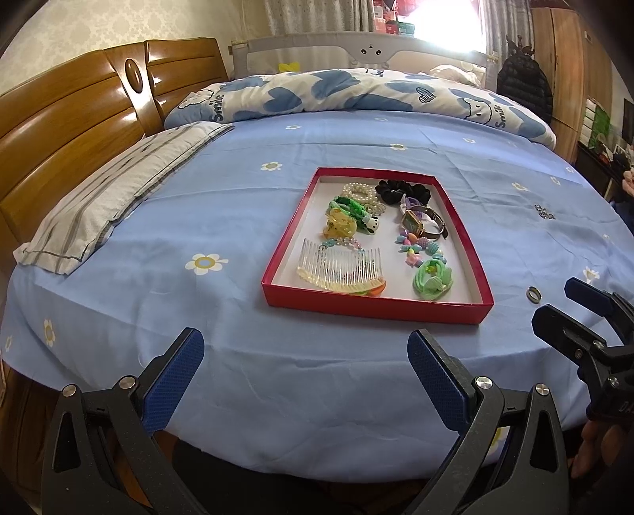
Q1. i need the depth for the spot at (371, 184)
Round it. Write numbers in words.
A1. forty centimetres

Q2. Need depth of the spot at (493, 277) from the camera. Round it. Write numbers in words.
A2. twenty-three centimetres

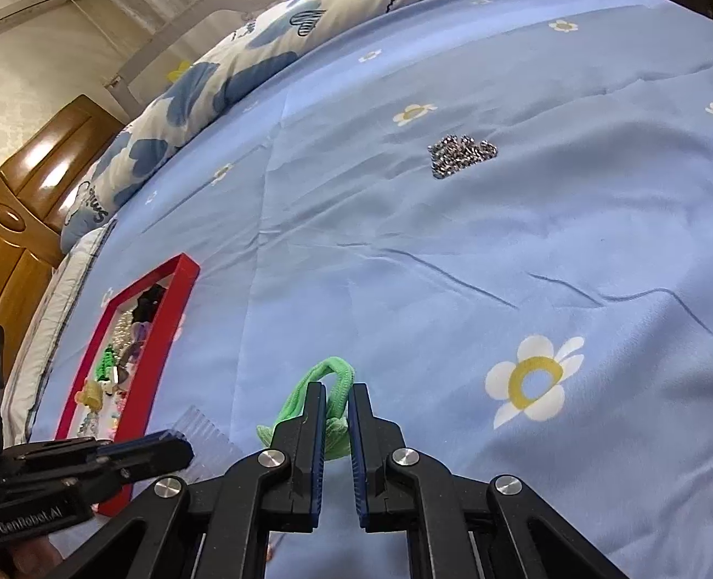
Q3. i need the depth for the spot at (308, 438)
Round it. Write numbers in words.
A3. nine centimetres

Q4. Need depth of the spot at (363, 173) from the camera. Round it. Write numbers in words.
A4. twenty-nine centimetres

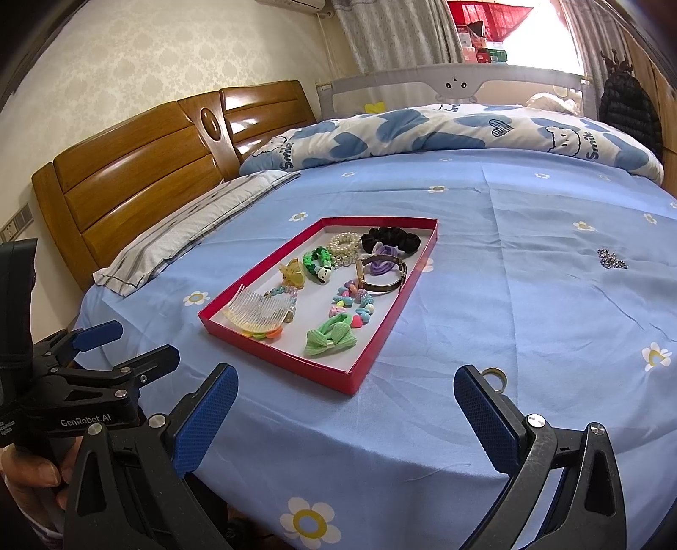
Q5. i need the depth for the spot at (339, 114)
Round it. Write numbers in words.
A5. one hundred fifty-nine centimetres

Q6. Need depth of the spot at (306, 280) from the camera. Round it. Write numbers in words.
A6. thirty-five centimetres

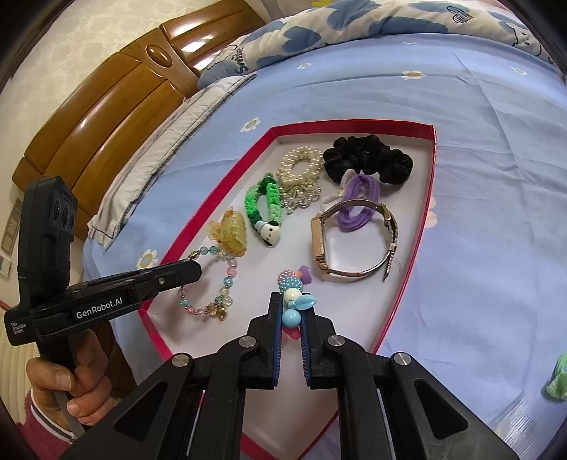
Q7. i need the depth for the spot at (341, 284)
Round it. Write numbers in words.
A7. fifteen centimetres

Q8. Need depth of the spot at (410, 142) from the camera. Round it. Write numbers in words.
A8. eighteen centimetres

